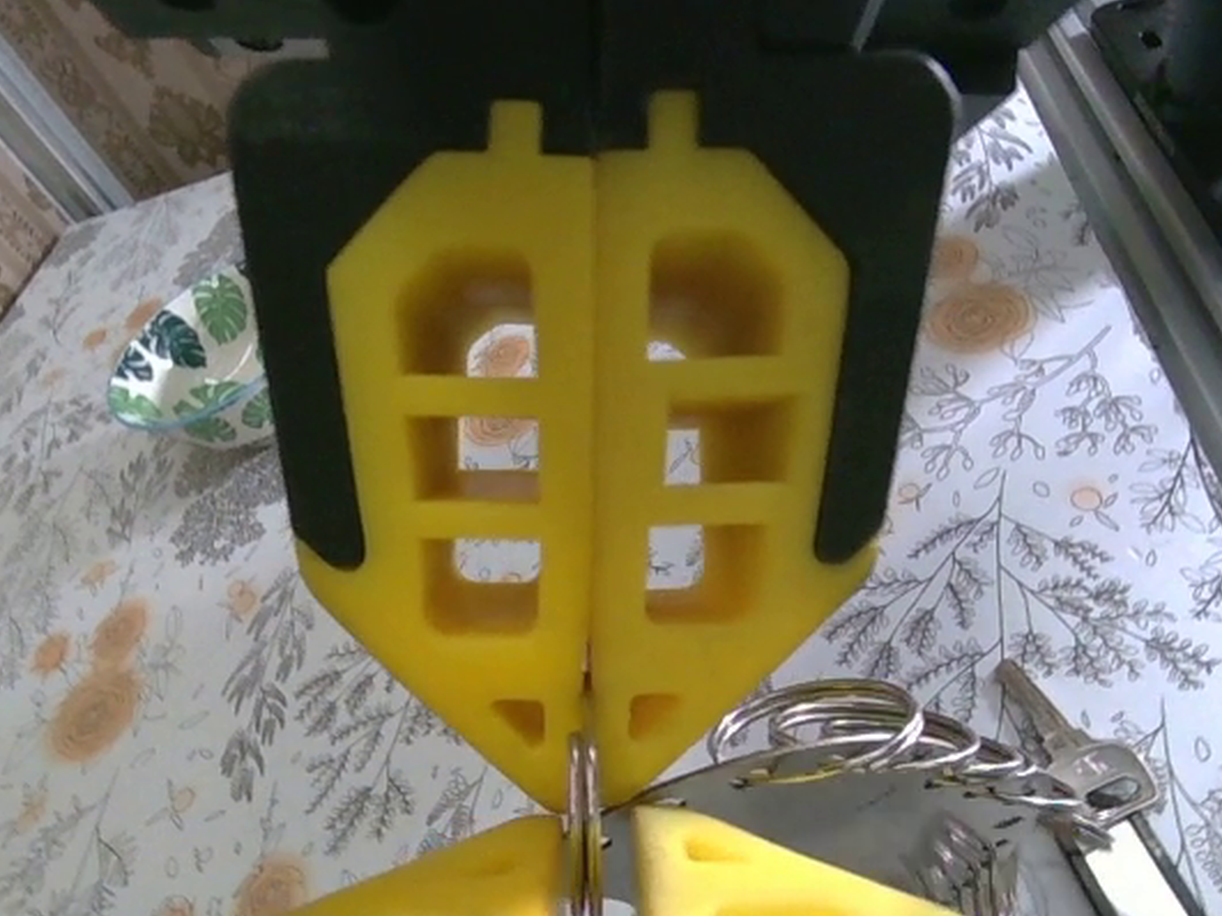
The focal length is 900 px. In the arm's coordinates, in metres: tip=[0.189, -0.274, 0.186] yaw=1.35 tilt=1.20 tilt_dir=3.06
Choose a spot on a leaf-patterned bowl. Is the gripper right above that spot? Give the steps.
Leaf-patterned bowl: pixel (189, 376)
Going straight down, the gripper lands at: (600, 854)
Error right in the image: about -0.271 m
Error up in the image: about 0.339 m
Image right, in the arm's axes = (cos(yaw), sin(yaw)) = (cos(1.35), sin(1.35)) = (0.219, 0.976)
Image up, in the arm's axes = (-sin(yaw), cos(yaw)) = (-0.976, 0.219)
Move = error right * image right + error up * image up = -0.271 * (0.219, 0.976) + 0.339 * (-0.976, 0.219) = (-0.390, -0.190) m
New position = tip + move = (0.189, -0.274) + (-0.390, -0.190) = (-0.201, -0.464) m
Distance to move = sqrt((-0.390)^2 + (-0.190)^2) = 0.434 m
Lined up (within 0.02 m)? 0.434 >= 0.02, so no
